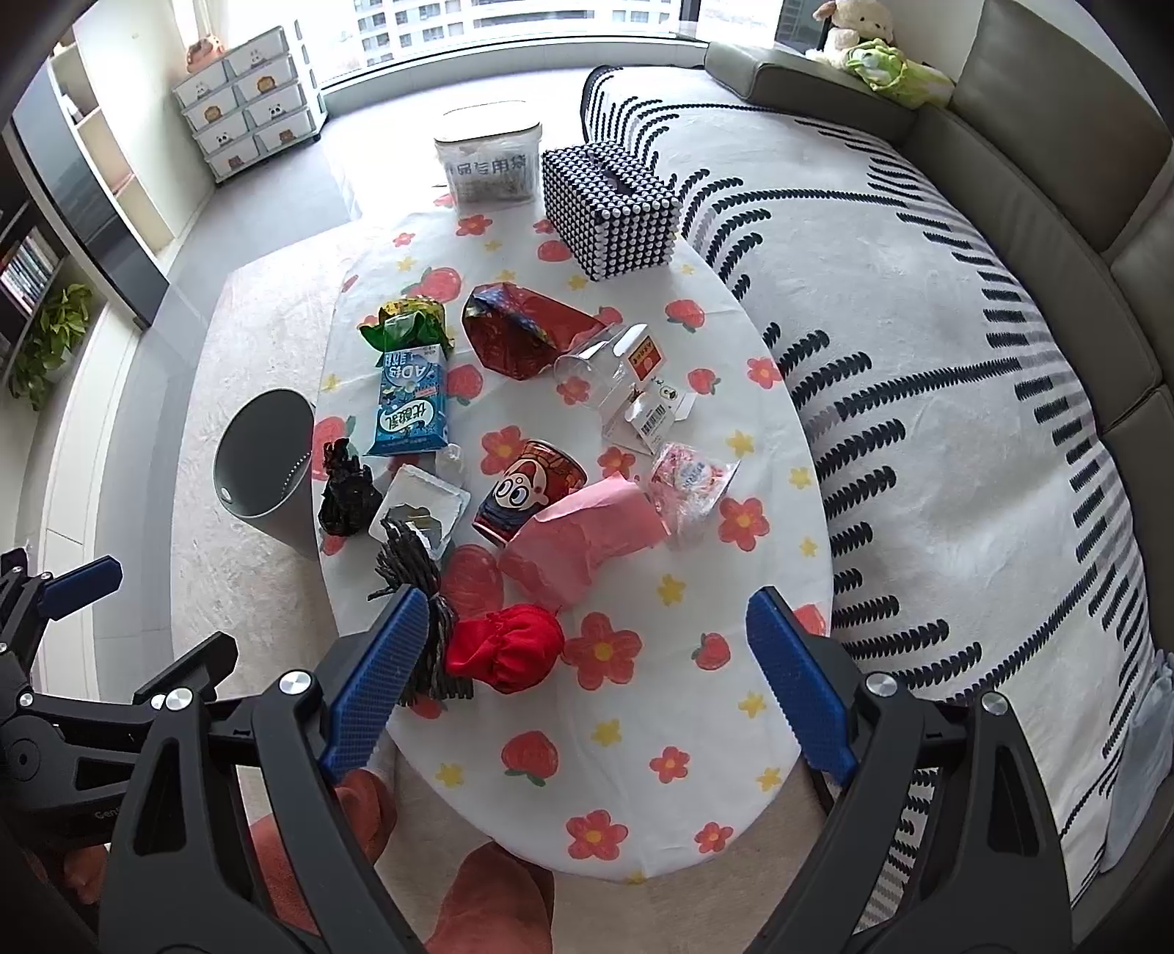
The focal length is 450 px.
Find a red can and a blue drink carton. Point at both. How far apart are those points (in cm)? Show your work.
Red can: pixel (544, 475), depth ~ 36.4 cm
Blue drink carton: pixel (413, 422), depth ~ 40.8 cm
Offset in the image plane ~ 14.0 cm
Depth offset = 40.8 - 36.4 = 4.4 cm
Distance = sqrt(offset in the image plane**2 + depth offset**2) = sqrt(14.0**2 + 4.4**2) = 14.7 cm
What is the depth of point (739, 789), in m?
0.319
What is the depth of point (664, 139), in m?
0.695
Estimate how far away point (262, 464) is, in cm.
69.1
